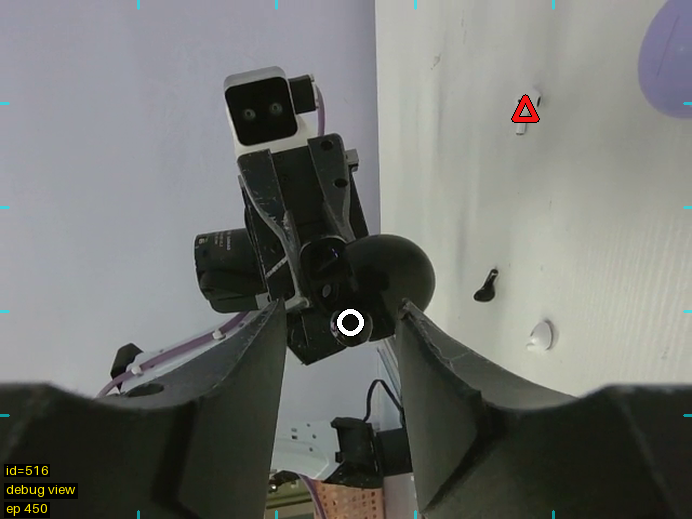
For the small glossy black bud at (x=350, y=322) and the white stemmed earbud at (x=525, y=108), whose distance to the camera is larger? The white stemmed earbud.
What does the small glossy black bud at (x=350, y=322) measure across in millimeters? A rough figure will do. 16 mm.
